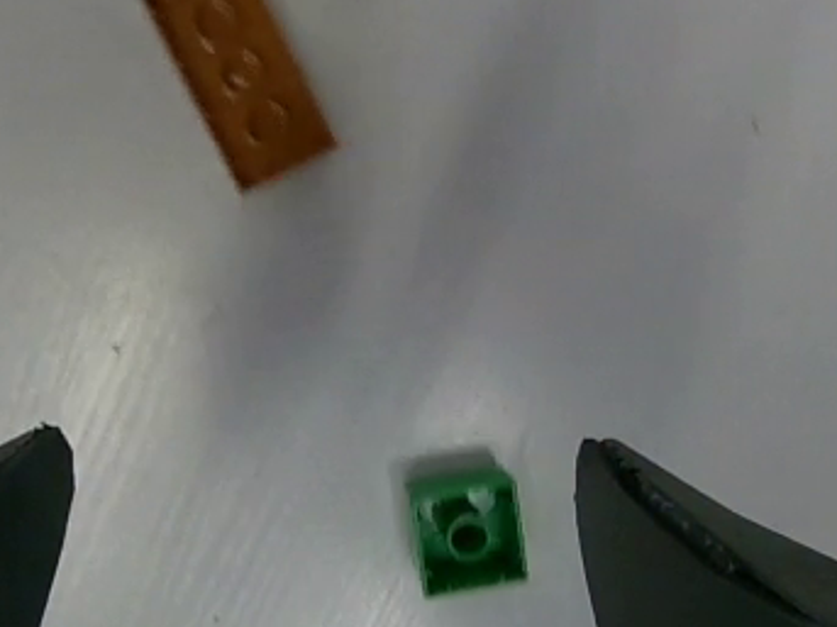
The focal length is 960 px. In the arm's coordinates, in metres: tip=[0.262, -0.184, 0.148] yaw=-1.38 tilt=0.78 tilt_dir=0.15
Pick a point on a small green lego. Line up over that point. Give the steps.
Small green lego: pixel (462, 525)
Spot straight below the gripper: (323, 354)
Offset right in the picture ≈ 0.043 m
Offset up in the picture ≈ -0.051 m
Picture right, in the arm's axes = (cos(yaw), sin(yaw)) = (cos(-1.38), sin(-1.38)) = (0.190, -0.982)
Picture up, in the arm's axes = (-sin(yaw), cos(yaw)) = (0.982, 0.190)
Move = offset right × picture right + offset up × picture up = 0.043 × (0.190, -0.982) + (-0.051) × (0.982, 0.190) = (-0.042, -0.052) m
Goal = tip + move = (0.262, -0.184) + (-0.042, -0.052) = (0.220, -0.236) m
Length of the move = √((-0.042)² + (-0.052)²) = 0.067 m
Lined up before the move (within 0.02 m)? 0.067 ≥ 0.02, so no
